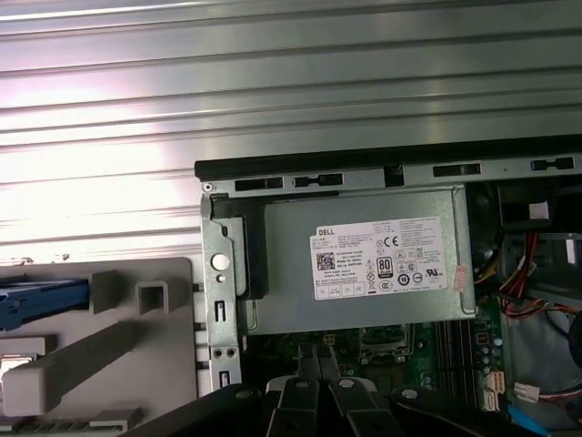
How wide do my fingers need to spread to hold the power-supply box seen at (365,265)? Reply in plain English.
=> The breadth of the power-supply box seen at (365,265) is about 78 mm.
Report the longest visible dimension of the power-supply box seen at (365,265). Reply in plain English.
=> Based on the photo, the length of the power-supply box seen at (365,265) is estimated at 117 mm.
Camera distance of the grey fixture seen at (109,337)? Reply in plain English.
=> The distance between the lens and the grey fixture seen at (109,337) is 322 mm.
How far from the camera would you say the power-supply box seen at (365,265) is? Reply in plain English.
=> Looking through the camera, the power-supply box seen at (365,265) is about 209 mm away.
